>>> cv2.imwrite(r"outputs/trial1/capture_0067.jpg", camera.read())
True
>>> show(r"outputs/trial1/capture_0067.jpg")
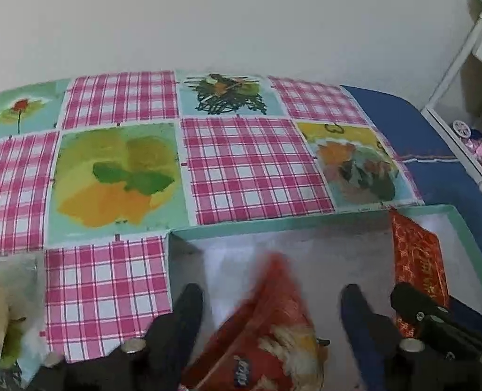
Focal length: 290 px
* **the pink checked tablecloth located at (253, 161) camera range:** 262 millimeters
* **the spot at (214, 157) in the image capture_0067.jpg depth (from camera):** 257 millimeters
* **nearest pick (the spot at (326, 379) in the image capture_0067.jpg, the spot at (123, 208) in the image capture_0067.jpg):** The spot at (326, 379) in the image capture_0067.jpg
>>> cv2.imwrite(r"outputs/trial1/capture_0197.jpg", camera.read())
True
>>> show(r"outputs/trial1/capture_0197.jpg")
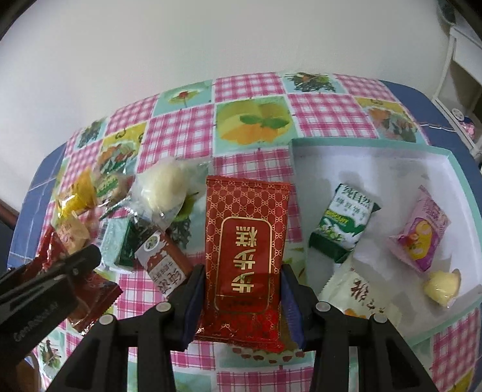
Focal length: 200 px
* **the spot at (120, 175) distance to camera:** 259 millimeters
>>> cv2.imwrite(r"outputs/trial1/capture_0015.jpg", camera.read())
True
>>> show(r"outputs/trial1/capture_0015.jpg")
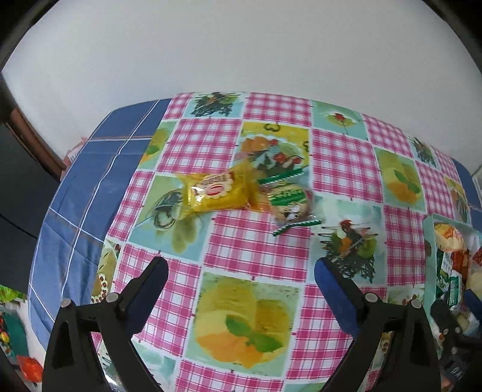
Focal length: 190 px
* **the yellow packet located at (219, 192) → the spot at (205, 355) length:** 197 millimeters
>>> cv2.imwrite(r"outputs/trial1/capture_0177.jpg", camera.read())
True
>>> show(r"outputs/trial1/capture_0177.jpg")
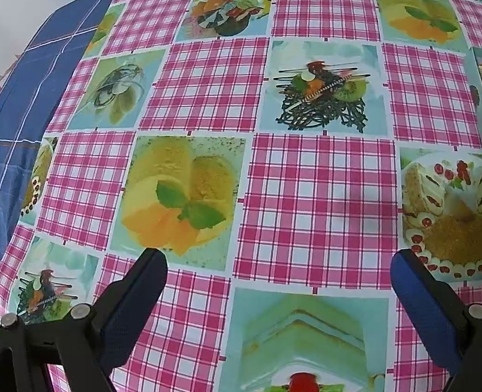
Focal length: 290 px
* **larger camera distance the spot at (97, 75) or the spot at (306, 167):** The spot at (97, 75)
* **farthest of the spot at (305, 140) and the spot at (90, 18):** The spot at (90, 18)
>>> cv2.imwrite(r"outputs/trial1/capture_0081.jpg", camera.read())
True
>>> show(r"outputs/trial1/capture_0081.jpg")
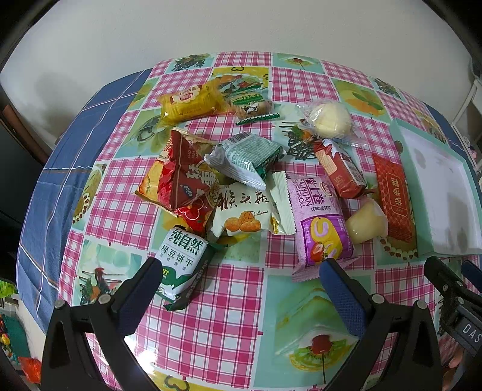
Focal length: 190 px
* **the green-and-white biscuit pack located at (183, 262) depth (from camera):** 147 millimeters
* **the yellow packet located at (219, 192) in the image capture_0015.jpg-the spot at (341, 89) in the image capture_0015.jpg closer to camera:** The yellow packet located at (219, 192) in the image capture_0015.jpg
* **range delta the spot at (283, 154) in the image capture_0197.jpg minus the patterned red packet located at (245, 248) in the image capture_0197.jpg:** 130 millimeters
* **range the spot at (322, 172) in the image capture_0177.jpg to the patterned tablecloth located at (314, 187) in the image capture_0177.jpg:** 14 millimeters
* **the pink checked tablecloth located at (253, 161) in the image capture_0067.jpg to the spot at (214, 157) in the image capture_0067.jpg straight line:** 35 millimeters
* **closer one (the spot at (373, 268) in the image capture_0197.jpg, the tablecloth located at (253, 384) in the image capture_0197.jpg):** The tablecloth located at (253, 384) in the image capture_0197.jpg
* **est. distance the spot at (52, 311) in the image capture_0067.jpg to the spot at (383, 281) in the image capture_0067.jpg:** 257 millimeters
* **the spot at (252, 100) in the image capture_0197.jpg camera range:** 307 millimeters
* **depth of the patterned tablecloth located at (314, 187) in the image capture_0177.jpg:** 222 millimeters
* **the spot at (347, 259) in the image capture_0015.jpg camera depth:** 200 millimeters
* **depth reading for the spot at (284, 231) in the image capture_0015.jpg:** 225 millimeters
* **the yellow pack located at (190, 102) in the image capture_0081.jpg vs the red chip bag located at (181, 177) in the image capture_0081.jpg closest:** The red chip bag
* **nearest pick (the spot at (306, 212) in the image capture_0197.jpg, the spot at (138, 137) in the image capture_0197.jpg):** The spot at (306, 212) in the image capture_0197.jpg
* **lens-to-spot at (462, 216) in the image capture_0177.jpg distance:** 184 millimeters
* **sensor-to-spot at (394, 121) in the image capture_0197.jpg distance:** 253 millimeters
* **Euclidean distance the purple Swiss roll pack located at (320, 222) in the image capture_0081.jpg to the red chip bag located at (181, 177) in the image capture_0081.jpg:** 117 millimeters
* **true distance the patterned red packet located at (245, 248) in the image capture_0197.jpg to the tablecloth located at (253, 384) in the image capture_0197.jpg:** 140 millimeters
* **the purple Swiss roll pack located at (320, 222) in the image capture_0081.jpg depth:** 143 millimeters
